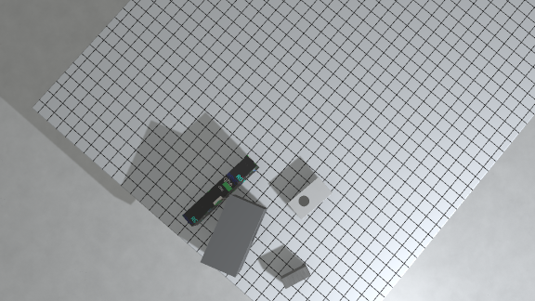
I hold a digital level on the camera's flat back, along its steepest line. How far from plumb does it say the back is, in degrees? 84
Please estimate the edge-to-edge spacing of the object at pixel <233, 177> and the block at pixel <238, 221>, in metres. 0.008
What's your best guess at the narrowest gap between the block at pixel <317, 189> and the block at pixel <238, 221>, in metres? 0.043
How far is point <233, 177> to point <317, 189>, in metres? 0.167
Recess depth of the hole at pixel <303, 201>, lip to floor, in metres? 0.014
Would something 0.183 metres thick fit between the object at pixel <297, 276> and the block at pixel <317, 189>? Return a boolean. false
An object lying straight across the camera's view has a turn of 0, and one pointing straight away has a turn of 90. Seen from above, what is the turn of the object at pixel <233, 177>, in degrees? 43
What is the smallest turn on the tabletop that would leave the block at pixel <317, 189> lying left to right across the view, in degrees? 40
